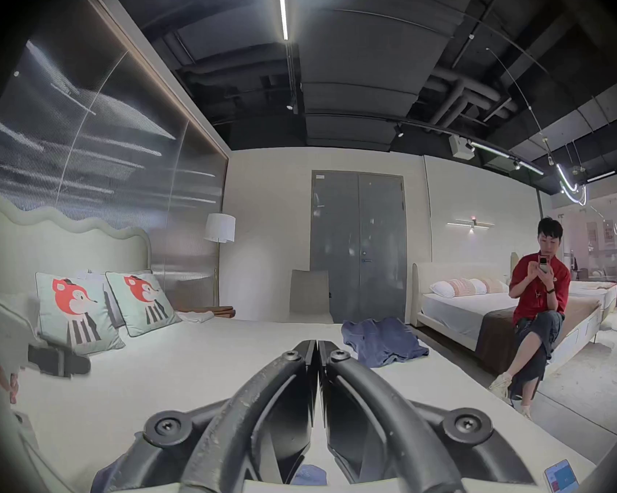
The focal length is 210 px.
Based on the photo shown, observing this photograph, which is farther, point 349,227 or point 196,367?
point 349,227

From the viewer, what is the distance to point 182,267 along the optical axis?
204.3 centimetres

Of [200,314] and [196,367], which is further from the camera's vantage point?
[200,314]

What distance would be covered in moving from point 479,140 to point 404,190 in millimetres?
1482

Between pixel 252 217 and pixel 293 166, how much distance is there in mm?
1005

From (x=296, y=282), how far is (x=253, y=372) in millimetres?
1364

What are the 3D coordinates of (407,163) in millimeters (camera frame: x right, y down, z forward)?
(1596, -1382, 2986)

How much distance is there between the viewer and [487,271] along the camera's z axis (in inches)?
98.50

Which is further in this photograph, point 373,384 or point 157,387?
point 157,387

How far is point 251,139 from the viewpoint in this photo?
3.14 m

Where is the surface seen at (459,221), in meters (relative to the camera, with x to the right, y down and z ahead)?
(2.485, -0.447, 2.814)

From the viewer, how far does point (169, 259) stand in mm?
1806

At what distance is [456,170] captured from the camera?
2.92 meters

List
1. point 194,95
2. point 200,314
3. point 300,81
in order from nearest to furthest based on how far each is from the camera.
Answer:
point 200,314
point 300,81
point 194,95

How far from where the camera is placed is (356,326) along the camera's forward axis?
3.529 ft

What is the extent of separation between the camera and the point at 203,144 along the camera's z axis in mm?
2340

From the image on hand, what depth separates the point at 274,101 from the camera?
3042 millimetres

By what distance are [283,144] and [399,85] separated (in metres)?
1.99

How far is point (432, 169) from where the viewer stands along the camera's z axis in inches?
115.35

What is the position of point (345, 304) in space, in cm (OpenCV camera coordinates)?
(52.3, 82.7, 282.7)

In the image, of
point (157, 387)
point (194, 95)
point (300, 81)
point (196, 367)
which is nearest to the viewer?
point (157, 387)

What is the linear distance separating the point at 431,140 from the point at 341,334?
12.163ft

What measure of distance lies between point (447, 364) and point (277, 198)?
2855mm
